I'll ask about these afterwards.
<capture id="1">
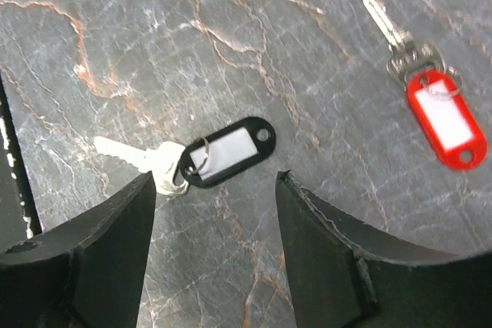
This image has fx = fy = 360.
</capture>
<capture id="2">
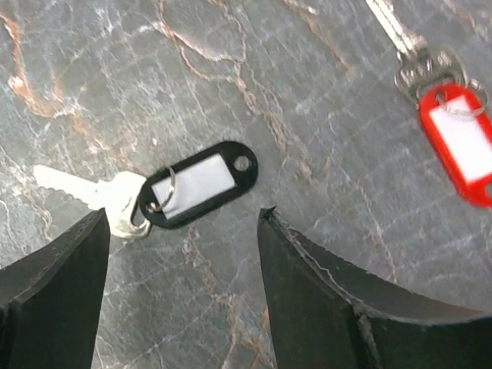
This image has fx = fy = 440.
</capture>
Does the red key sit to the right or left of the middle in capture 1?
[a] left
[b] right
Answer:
[b]
